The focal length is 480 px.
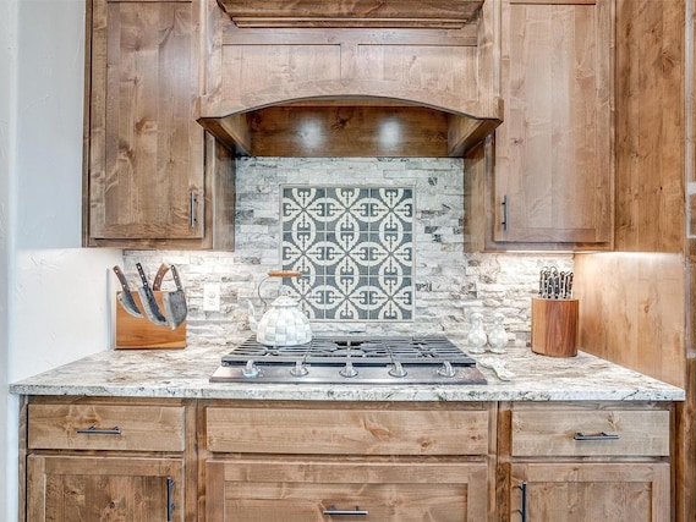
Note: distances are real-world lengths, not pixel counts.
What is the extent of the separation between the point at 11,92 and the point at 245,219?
982mm

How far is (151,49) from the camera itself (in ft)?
6.10

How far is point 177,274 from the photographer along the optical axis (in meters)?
2.17

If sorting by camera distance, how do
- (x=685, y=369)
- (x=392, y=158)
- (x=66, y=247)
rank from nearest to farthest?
(x=685, y=369), (x=66, y=247), (x=392, y=158)

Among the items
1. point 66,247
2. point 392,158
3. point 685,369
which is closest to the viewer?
point 685,369

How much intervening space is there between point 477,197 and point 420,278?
19.1 inches

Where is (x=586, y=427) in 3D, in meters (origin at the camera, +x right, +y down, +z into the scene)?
(0.74, 0.52, 1.50)

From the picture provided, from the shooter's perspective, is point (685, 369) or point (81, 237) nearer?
point (685, 369)

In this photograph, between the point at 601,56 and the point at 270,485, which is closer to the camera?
the point at 270,485

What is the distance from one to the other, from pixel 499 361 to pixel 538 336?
0.27 metres

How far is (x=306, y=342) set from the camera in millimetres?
2000

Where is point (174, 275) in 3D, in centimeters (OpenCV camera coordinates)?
(-73, 6, 204)

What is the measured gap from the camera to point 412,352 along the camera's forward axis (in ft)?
6.07

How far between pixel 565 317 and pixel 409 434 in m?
0.88

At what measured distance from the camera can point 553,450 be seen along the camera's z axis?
1.50 metres

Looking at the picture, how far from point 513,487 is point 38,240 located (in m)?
1.75

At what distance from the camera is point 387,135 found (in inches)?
86.9

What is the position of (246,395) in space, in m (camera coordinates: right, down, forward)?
(-0.32, 0.42, 1.50)

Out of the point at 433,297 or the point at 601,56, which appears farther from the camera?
the point at 433,297

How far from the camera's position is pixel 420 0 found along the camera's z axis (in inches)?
63.9

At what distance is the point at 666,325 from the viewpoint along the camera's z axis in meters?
1.54

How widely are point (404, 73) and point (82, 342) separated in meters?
1.59

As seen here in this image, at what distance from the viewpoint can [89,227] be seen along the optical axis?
1878 millimetres
